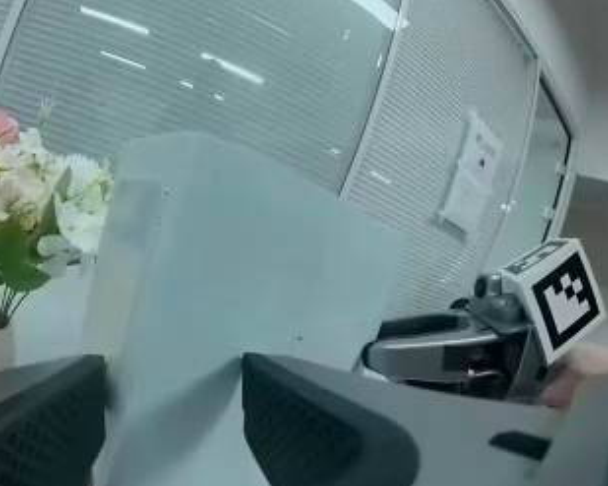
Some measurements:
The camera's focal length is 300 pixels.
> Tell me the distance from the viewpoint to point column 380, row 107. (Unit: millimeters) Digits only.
1054
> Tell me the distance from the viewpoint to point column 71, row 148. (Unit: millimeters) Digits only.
586
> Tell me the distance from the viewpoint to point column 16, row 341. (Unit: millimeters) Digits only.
280
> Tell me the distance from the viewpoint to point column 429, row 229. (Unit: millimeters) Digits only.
1393
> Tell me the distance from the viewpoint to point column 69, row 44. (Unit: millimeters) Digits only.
495
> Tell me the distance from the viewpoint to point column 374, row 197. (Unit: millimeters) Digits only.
1160
